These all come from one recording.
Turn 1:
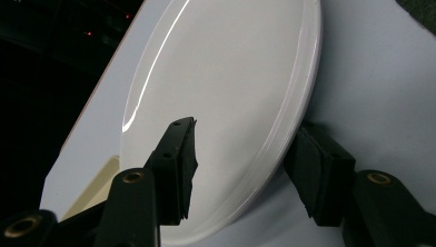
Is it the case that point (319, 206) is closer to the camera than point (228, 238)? Yes.
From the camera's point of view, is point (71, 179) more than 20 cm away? Yes.
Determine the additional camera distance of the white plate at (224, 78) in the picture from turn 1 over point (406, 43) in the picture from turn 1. Approximately 7.3 cm.
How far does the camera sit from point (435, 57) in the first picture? Approximately 7.8 cm.
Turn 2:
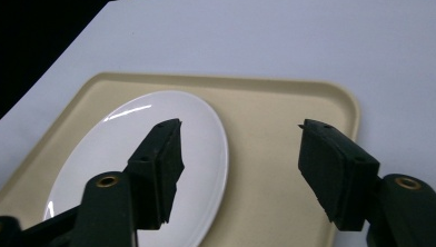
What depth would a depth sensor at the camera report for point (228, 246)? I'd say 17.1 cm.
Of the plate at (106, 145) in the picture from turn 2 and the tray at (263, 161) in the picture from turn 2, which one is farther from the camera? The farther one is the plate.
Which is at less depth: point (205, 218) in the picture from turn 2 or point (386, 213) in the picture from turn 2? The nearer one is point (386, 213) in the picture from turn 2.
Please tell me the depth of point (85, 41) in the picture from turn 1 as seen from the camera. About 143.0 cm.
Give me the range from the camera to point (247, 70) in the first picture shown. It's 14.3 cm away.
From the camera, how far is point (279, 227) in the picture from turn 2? It's 16.4 cm away.
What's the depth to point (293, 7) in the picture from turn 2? Maybe 29.7 cm.
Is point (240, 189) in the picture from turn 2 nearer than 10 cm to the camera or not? No.
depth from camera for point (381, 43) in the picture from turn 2 It's roughly 21.8 cm from the lens.
